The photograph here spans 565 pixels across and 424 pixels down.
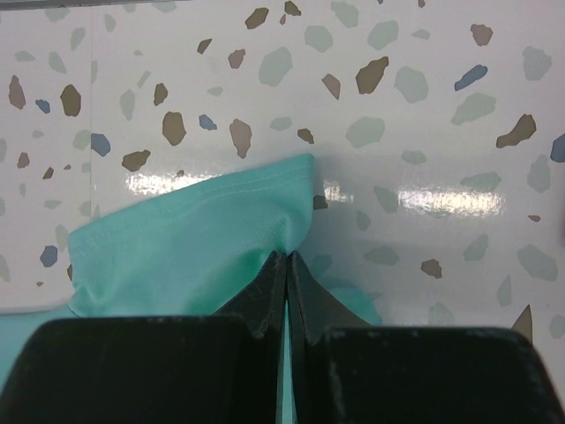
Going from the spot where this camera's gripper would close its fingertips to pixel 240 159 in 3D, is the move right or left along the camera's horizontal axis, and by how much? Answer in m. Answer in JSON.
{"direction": "left", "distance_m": 0.025}

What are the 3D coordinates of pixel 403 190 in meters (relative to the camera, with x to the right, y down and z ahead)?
(0.057, -0.014, 0.174)

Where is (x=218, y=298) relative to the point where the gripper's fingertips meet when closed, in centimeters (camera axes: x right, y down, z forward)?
(-3.5, 2.4, 3.0)

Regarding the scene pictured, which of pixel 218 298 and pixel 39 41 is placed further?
pixel 39 41

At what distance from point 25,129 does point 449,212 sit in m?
0.256

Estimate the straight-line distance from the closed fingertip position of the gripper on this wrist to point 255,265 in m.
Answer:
0.027

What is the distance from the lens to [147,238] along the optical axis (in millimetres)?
200

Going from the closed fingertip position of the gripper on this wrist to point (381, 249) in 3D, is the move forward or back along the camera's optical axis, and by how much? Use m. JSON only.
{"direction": "forward", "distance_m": 0.029}

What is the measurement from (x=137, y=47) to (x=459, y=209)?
0.646ft

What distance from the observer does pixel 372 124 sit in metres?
0.175

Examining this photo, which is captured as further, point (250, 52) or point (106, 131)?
point (106, 131)

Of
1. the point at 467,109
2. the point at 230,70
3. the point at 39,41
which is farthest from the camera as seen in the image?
the point at 39,41

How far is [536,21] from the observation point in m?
0.156

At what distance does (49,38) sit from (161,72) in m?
0.079

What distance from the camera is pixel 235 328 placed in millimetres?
37

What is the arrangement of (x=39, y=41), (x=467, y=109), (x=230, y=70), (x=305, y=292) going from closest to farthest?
(x=305, y=292) < (x=467, y=109) < (x=230, y=70) < (x=39, y=41)

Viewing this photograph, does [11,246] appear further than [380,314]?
Yes

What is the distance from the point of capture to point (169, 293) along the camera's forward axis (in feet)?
0.634

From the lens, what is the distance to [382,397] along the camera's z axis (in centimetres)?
2.9

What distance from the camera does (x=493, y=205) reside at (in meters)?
0.166

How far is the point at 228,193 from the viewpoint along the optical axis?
186 millimetres

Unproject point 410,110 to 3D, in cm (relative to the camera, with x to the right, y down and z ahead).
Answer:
(5.9, -5.3, 17.1)

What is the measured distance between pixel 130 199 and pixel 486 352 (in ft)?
0.687

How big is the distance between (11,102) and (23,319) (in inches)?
5.58

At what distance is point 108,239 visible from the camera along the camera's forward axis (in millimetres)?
207

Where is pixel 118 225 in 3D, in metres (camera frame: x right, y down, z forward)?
(-0.102, 0.005, 0.205)

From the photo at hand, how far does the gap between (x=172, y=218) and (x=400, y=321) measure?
0.444 ft
